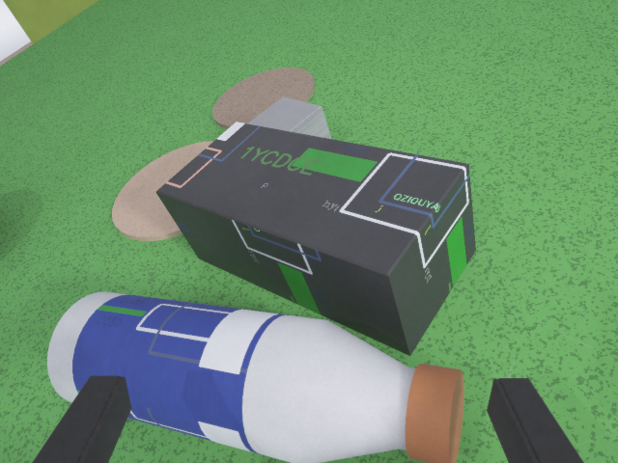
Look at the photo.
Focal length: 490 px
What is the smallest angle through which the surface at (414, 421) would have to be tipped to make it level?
36°
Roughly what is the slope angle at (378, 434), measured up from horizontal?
66°
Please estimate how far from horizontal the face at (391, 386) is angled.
21°
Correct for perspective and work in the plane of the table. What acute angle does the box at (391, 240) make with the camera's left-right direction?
37°
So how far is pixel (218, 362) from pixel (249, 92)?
303 millimeters
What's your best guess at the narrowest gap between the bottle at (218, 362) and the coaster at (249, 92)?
187 millimeters
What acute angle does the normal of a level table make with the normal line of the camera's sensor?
49°
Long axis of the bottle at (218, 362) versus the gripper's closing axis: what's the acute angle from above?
20°
